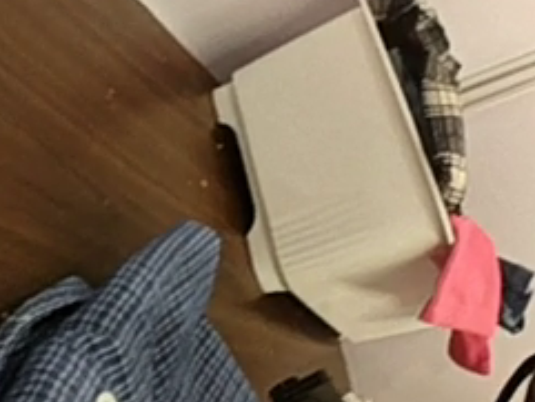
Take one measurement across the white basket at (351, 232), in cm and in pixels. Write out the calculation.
True size ≈ 15.3 cm
Edges: (257, 210), (422, 151)
Size in the image = √((422 − 257)² + (210 − 151)²) = 175 px
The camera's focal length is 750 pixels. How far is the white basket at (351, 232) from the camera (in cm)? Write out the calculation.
Distance = focal length × true size / size in the image = 750 × 15.3 / 175 = 65.6 cm
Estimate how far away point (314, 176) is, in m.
0.631
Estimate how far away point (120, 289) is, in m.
0.333
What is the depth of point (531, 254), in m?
0.836
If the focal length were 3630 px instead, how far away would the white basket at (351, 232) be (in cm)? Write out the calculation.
Distance = focal length × true size / size in the image = 3630 × 15.3 / 175 = 317.4 cm
